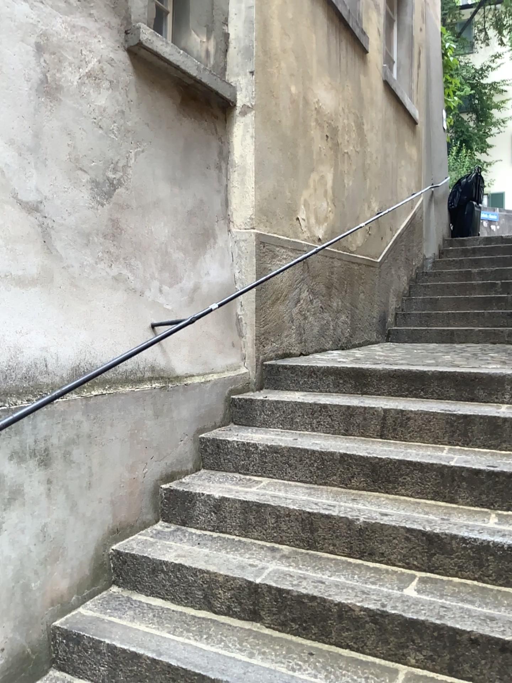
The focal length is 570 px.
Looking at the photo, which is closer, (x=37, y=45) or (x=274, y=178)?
(x=37, y=45)

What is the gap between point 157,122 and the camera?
2799mm

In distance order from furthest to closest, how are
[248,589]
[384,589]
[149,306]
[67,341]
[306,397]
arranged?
[306,397]
[149,306]
[67,341]
[248,589]
[384,589]

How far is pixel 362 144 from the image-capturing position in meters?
4.96

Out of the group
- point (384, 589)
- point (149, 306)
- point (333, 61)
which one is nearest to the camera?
point (384, 589)

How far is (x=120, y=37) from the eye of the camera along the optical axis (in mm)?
2586

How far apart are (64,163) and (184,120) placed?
3.05ft

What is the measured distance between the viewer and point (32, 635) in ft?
6.25

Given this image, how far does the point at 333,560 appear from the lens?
6.79ft

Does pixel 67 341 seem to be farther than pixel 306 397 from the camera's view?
No

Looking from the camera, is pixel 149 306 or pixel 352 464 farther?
pixel 149 306

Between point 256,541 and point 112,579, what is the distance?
22.9 inches

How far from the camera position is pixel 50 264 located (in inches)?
85.4

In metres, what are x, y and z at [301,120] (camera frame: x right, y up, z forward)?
(0.31, 1.45, 3.84)

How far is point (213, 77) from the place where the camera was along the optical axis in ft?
10.4

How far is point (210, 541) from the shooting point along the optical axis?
2.27 m

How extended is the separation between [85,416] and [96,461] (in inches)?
7.4

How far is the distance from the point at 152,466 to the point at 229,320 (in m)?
0.99

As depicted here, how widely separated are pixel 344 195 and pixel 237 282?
172cm

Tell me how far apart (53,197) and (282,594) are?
1689 mm

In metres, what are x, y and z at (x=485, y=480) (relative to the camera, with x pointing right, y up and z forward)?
(0.89, -0.57, 2.20)

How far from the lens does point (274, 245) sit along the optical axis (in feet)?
11.6

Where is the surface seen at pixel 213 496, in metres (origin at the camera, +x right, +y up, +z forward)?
(-0.17, -0.67, 2.35)
